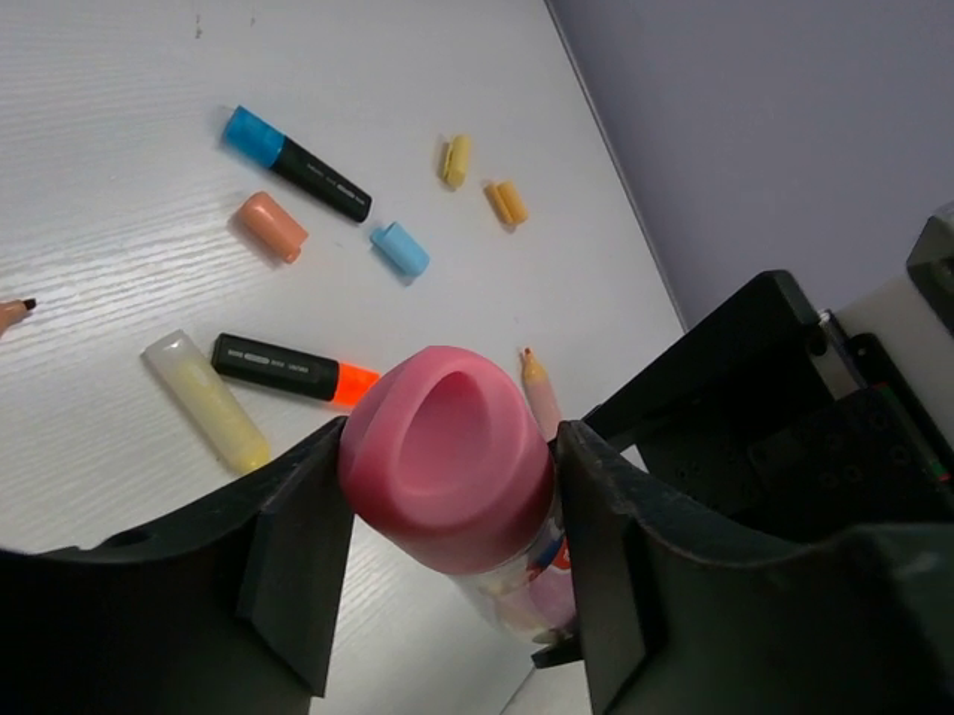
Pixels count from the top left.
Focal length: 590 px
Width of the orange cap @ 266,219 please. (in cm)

2 centimeters

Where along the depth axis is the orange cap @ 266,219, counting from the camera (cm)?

35 centimeters

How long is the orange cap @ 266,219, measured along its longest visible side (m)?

0.04 meters

